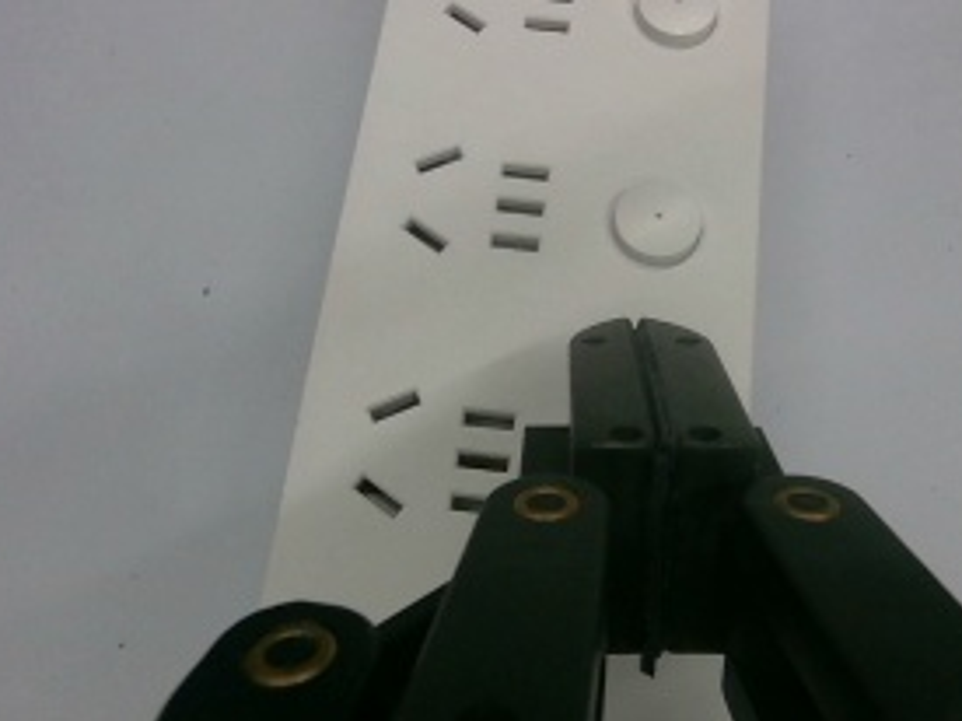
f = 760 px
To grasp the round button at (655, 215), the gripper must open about 1.4 cm.
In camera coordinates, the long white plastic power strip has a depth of 12.2 cm.
